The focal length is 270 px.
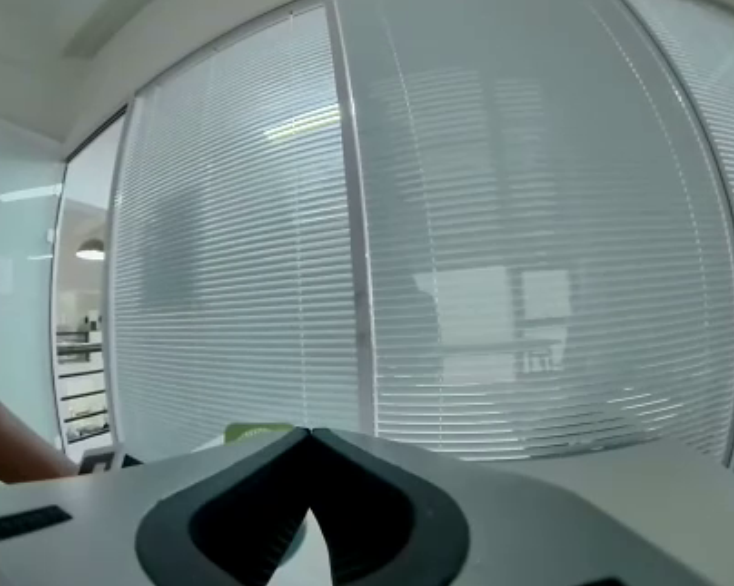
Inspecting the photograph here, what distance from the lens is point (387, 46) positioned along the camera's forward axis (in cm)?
60.2

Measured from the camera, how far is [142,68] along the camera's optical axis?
83.4 centimetres

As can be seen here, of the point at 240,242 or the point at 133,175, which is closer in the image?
the point at 240,242

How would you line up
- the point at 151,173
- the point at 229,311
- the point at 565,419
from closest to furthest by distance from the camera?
the point at 565,419
the point at 229,311
the point at 151,173

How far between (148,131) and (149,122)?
46 millimetres

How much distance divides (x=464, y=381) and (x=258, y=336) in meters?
0.49

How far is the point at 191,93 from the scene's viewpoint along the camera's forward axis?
0.74m

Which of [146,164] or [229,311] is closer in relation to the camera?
[229,311]

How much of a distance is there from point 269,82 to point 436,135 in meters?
0.53

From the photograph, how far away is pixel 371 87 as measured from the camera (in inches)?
24.01

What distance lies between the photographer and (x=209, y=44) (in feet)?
2.44

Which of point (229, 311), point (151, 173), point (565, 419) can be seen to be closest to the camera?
point (565, 419)

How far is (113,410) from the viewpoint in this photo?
71.9cm

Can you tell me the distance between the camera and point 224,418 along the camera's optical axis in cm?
65.3

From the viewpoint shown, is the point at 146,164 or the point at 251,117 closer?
the point at 251,117

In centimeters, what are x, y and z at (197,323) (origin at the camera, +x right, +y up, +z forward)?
(-47.9, -9.1, 68.4)

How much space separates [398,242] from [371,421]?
1.327ft

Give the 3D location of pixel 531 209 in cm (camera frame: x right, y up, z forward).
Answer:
(35.1, 17.2, 53.8)

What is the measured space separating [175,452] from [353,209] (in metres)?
0.93

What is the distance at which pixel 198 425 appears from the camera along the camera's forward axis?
0.67 metres

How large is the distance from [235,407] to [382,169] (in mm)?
712

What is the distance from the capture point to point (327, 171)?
62.6 centimetres

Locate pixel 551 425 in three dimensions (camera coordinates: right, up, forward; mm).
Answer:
(410, -285, 527)
